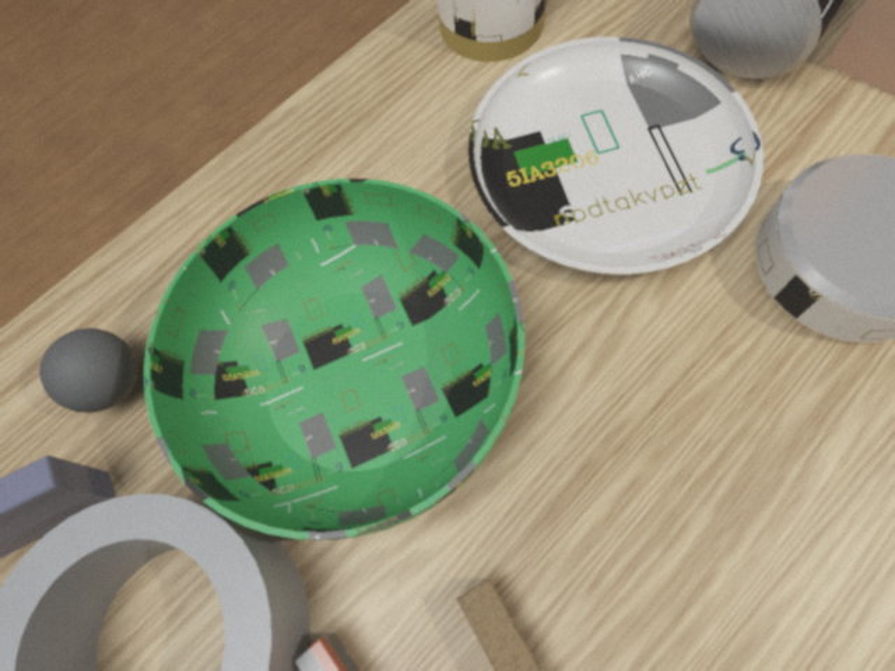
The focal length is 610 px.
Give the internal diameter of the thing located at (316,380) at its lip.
6 inches
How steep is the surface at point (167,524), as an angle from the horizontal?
0°
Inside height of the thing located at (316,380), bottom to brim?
2 inches
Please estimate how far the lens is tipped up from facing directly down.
22°
